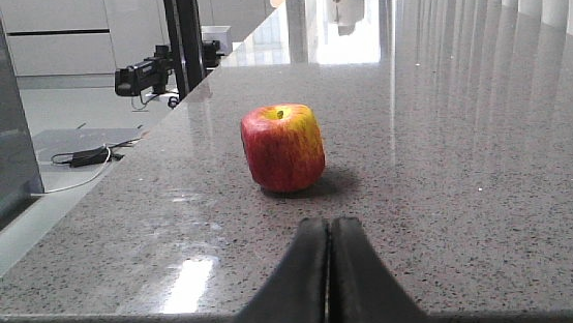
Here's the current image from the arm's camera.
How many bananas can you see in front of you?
None
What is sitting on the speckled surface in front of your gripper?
A red and yellow apple
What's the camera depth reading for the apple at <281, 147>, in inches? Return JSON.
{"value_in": 15.8}
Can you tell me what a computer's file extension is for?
A file extension shows what type of file it is, which helps the computer choose a program to open it.
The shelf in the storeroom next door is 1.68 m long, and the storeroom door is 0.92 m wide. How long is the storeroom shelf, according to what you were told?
The storeroom shelf is 1.68 m long.
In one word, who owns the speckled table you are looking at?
I can't tell that from the photo.
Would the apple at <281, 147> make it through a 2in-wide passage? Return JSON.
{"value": false}
